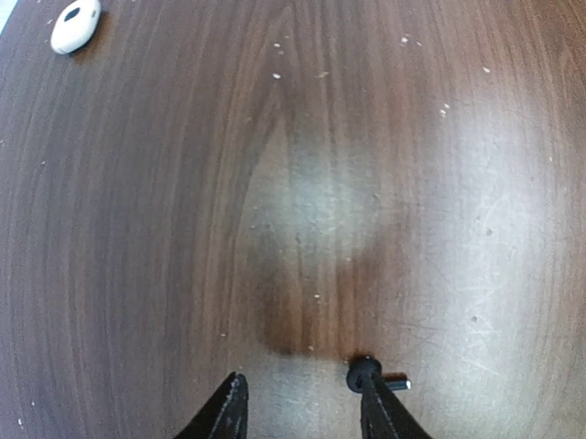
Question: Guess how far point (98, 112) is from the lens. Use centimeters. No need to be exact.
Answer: Roughly 17 cm from the viewpoint.

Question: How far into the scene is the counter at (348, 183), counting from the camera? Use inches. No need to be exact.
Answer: About 6 in from the camera.

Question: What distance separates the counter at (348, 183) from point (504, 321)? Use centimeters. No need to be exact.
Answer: ~11 cm

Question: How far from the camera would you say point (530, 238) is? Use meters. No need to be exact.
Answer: 0.13 m.

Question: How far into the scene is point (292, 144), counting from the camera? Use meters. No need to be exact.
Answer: 0.15 m.

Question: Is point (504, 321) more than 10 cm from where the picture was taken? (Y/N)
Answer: Y

